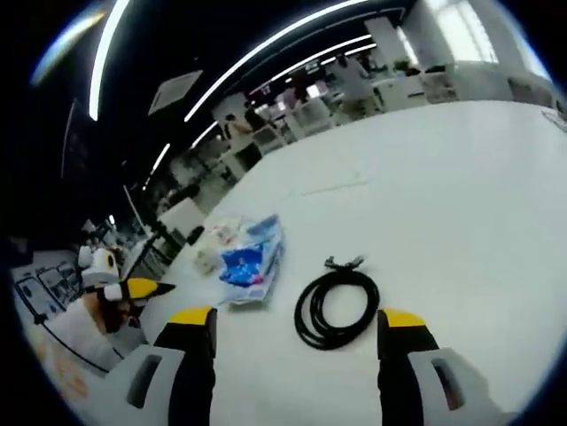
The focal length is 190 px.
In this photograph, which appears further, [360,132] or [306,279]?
[360,132]

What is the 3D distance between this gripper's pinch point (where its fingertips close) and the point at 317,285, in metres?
0.140

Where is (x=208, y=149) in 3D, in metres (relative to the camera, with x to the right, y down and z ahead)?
(-2.366, -1.996, 4.562)

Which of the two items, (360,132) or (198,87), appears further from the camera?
(198,87)

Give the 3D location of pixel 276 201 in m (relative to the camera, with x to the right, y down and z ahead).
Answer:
(-0.050, -0.060, 0.554)

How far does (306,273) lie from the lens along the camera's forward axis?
29.2 cm

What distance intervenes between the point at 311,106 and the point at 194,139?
376.6 centimetres

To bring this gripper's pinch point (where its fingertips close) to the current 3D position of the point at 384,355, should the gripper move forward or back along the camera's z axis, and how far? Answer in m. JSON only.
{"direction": "back", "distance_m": 0.062}

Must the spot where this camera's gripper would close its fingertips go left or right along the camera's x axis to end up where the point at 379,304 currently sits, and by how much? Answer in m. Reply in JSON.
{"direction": "right", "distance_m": 0.091}

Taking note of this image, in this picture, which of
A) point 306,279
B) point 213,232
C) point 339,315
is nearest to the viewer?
point 339,315

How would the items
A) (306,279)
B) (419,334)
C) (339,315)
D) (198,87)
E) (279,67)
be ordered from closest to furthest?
(419,334) → (339,315) → (306,279) → (198,87) → (279,67)

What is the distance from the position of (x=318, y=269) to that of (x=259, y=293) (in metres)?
0.103

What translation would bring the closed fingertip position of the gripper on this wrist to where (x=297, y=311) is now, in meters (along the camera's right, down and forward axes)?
(-0.007, 0.067, 0.107)

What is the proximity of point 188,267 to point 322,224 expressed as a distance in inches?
18.60

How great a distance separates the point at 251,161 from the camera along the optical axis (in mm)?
3457

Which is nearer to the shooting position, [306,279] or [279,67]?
[306,279]

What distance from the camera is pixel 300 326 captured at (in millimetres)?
215

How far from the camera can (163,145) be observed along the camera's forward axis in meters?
3.957

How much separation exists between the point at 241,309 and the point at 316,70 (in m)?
3.516

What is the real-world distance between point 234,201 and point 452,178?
766 millimetres

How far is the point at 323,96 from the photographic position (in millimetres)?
2724

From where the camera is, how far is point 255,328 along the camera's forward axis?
0.827ft

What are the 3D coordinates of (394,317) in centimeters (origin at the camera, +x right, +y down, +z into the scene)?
(5.9, 5.6, 8.9)

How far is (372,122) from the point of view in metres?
0.694

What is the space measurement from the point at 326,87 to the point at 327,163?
3082 millimetres

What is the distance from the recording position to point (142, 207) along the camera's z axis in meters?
0.656

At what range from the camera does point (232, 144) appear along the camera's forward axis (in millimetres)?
3132
